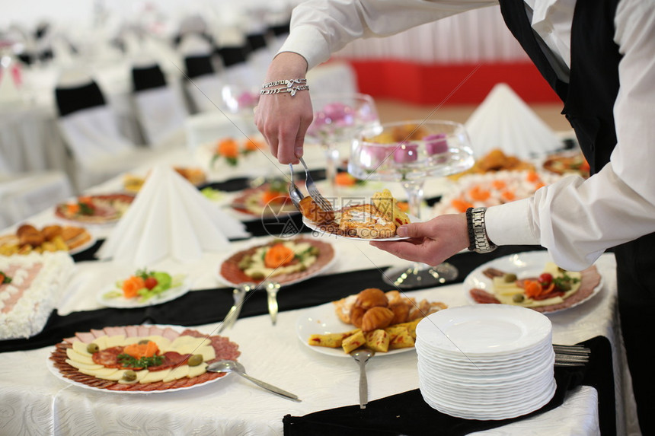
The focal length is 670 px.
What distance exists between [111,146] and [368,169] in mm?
3798

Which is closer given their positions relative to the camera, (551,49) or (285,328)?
(551,49)

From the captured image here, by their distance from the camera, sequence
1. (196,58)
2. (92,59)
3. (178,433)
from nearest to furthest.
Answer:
(178,433) → (196,58) → (92,59)

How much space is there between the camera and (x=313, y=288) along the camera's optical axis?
74.5 inches

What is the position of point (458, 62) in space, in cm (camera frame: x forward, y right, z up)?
(865, 171, 202)

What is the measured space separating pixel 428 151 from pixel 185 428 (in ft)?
3.35

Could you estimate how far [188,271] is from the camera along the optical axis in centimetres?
211

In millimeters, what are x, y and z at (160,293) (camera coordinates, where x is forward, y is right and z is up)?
(1924, -483, -218)

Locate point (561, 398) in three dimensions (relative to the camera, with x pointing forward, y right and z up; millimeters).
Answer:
(1219, 429, -330)

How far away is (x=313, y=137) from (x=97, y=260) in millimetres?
894

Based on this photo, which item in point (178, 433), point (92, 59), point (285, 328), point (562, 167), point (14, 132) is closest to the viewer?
point (178, 433)

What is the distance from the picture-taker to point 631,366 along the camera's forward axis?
64.2 inches

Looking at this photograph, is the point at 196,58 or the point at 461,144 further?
the point at 196,58

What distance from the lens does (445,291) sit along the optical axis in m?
1.79

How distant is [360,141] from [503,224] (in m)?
0.81

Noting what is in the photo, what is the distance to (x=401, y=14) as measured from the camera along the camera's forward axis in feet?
5.70

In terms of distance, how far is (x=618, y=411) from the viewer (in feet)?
5.06

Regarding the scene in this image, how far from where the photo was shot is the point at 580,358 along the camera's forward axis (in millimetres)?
1338

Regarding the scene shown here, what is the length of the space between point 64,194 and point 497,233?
3895 millimetres

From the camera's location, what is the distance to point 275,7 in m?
11.3

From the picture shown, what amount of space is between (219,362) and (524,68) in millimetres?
7448

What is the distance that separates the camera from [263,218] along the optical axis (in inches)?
96.3

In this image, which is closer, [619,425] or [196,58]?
[619,425]
